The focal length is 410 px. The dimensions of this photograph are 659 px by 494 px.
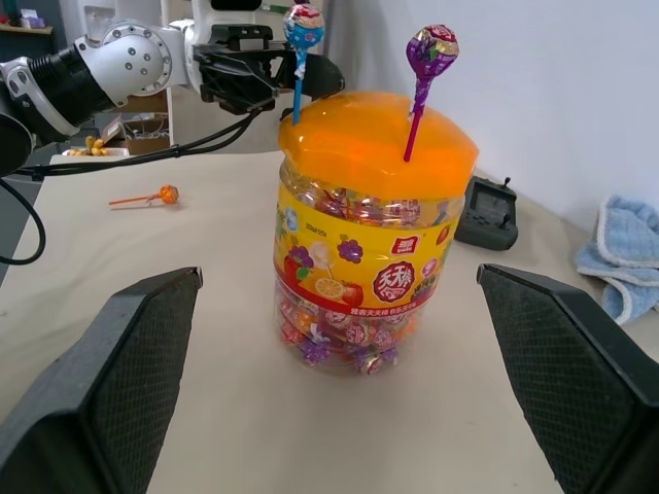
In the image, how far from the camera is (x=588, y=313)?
0.227 ft

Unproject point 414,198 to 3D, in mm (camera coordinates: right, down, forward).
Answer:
(60, -31, 269)

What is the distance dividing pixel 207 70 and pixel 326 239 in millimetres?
159

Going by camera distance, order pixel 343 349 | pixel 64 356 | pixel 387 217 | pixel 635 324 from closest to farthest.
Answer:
pixel 64 356
pixel 387 217
pixel 343 349
pixel 635 324

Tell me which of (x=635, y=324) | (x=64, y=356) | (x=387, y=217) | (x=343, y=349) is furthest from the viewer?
(x=635, y=324)

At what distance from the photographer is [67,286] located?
0.402 metres

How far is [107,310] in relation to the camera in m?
0.072

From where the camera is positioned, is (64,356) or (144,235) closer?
(64,356)

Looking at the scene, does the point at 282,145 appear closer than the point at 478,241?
Yes

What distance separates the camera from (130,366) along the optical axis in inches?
2.56

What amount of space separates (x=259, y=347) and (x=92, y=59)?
0.918ft

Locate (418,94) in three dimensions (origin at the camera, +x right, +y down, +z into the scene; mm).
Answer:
(55, -88, 235)

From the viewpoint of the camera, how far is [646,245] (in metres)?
0.555

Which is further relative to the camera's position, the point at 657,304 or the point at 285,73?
the point at 657,304

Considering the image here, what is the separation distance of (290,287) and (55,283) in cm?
25.0

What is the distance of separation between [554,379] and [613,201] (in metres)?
0.677

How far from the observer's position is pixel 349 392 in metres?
0.348

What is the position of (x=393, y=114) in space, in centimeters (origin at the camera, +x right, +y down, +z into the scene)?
(4.9, -9.1, 28.2)

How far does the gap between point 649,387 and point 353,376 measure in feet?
1.057

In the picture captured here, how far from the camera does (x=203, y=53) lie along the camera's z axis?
1.012 feet

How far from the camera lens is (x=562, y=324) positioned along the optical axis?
7.0 centimetres

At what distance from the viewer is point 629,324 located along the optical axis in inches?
19.09

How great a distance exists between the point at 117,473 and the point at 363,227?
228 millimetres
